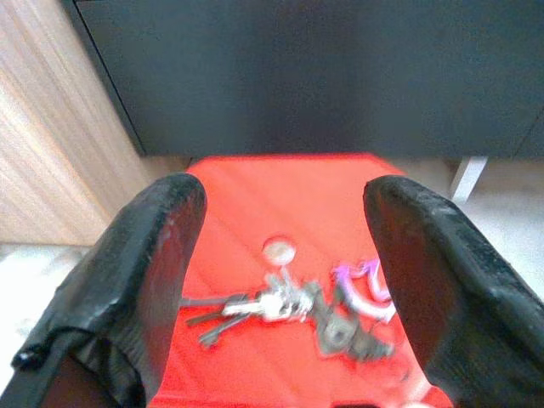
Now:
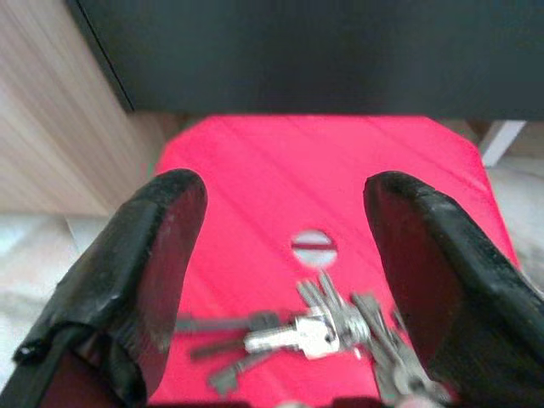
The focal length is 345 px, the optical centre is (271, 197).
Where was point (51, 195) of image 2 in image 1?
[73, 226]
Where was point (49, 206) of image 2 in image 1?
[70, 237]
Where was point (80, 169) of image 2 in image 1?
[100, 203]
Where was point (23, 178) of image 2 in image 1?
[51, 212]
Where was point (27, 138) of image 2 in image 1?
[60, 177]
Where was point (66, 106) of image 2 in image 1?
[91, 151]
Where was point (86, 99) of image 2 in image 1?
[107, 145]
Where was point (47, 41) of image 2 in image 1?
[79, 100]
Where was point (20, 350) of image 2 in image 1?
on the gripper
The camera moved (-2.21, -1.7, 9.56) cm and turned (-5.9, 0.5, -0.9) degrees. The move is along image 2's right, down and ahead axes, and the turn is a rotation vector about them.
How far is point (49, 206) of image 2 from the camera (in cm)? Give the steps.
Match in image 1: (70, 237)
Lens distortion: small
Corrected for the turn = (70, 237) rotated by (5.9, -0.5, 0.9) degrees = (67, 198)
Disparity in x = 67 - 49 = 18 px
Pixels from centre = 67 - 271 = -204 px
Depth = (focal length * move right - pixels from centre * move ahead) / disparity = (345 * (-2.21) - (-204) * 9.56) / 18 = (-762.45 - (-1950.24)) / 18 = 1187.79 / 18 = 66.0 cm
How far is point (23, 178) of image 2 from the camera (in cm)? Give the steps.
Match in image 1: (51, 212)
Lens distortion: small
Corrected for the turn = (51, 212) rotated by (5.9, -0.5, 0.9) degrees = (47, 173)
Disparity in x = 47 - 23 = 24 px
Pixels from centre = 47 - 271 = -224 px
Depth = (focal length * move right - pixels from centre * move ahead) / disparity = (345 * (-2.21) - (-224) * 9.56) / 24 = (-762.45 - (-2141.44)) / 24 = 1378.99 / 24 = 57.5 cm
